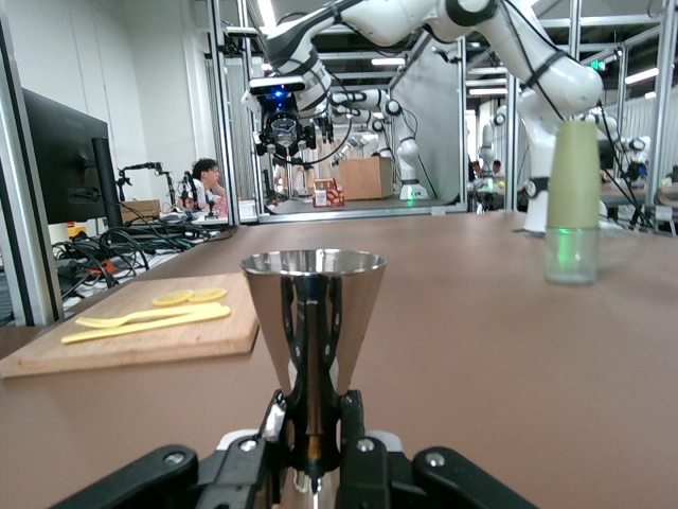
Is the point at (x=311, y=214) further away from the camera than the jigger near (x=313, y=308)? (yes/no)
Yes.

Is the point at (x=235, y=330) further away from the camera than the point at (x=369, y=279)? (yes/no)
Yes.

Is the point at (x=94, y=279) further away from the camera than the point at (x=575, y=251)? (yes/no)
Yes.

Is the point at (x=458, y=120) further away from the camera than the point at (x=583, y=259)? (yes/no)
Yes.

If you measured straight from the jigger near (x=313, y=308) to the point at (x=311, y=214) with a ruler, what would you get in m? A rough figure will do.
2.16 meters.

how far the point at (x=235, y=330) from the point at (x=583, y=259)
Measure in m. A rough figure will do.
0.49 meters.

